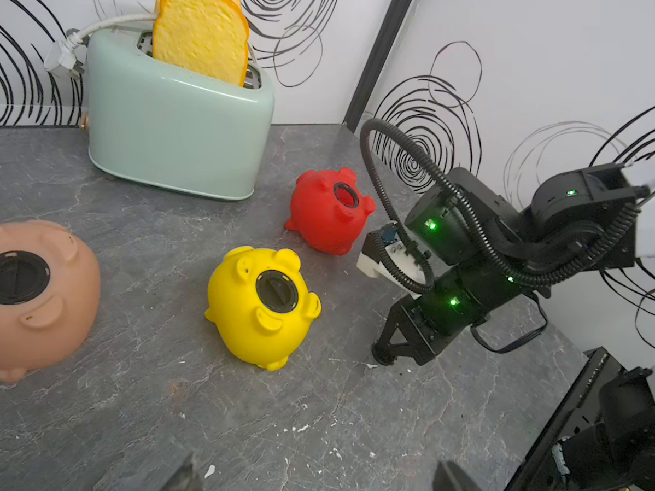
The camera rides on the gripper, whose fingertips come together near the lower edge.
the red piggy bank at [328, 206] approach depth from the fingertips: 425 mm
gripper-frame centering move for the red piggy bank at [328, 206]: 17 mm to the right; 70 mm down
